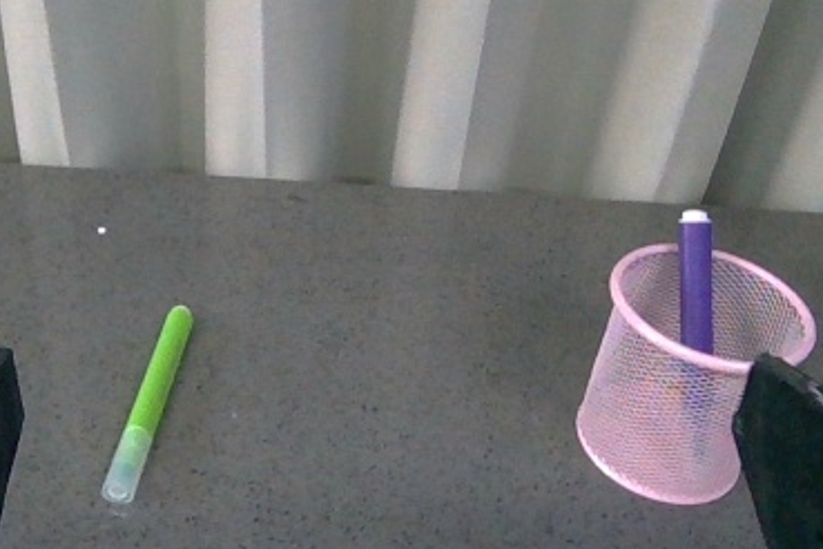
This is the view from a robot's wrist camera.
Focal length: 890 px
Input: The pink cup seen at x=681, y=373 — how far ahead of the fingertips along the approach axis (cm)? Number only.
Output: 22.2
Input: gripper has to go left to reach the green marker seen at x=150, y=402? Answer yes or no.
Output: yes
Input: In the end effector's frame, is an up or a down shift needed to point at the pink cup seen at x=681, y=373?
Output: down
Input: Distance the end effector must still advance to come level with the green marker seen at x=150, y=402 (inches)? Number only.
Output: 10.8
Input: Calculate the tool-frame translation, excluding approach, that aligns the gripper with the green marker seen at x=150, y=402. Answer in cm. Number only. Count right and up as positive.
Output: (-8.1, -25.4)
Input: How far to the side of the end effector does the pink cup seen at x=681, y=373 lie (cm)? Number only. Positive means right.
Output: 16.4
